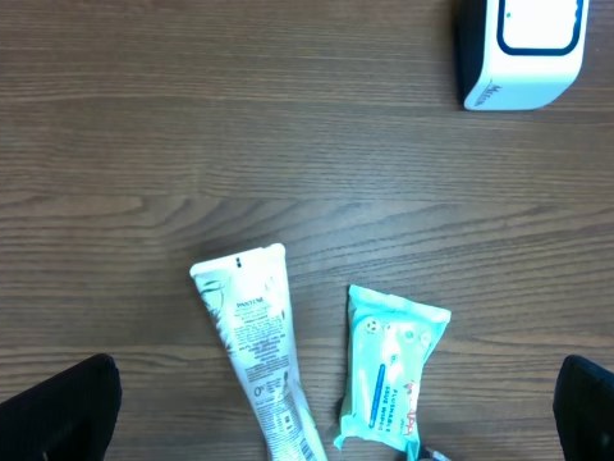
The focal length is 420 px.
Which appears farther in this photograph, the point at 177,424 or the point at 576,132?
the point at 576,132

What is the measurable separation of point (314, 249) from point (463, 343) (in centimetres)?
16.0

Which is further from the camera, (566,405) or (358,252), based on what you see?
(358,252)

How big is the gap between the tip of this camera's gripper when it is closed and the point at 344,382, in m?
0.280

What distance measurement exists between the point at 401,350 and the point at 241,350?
5.03 inches

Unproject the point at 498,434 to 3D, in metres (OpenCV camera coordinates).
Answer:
(0.172, 0.184, 0.361)

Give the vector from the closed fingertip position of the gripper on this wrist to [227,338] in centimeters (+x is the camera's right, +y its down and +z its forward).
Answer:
(-6.4, 4.7, 21.9)

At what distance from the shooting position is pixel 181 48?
376 millimetres

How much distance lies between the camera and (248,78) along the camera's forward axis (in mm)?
378

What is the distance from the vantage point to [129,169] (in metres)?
0.361

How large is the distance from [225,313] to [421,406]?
0.625 feet

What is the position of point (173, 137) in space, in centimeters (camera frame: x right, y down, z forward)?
(-11.5, -8.0, 36.6)

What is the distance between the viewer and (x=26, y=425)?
0.071 metres

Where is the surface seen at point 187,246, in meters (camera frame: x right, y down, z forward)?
(-0.101, 0.014, 0.357)

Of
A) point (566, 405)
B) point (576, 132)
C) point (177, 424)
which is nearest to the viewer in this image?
point (566, 405)

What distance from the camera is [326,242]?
367 millimetres

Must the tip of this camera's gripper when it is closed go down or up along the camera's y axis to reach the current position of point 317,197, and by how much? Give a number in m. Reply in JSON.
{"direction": "up", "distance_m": 0.063}

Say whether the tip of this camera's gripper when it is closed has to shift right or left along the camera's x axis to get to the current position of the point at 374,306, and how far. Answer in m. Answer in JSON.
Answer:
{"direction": "right", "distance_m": 0.052}

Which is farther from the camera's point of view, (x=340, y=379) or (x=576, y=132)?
(x=576, y=132)

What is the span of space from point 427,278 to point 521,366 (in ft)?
0.393

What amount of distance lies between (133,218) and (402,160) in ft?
0.790

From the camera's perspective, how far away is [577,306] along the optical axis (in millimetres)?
380

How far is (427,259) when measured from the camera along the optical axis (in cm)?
37.3

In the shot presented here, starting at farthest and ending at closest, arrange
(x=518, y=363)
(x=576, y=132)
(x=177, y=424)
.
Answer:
(x=576, y=132)
(x=518, y=363)
(x=177, y=424)

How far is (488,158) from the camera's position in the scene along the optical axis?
388 millimetres

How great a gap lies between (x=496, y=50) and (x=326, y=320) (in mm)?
262

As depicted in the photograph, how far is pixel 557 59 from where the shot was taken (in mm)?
329
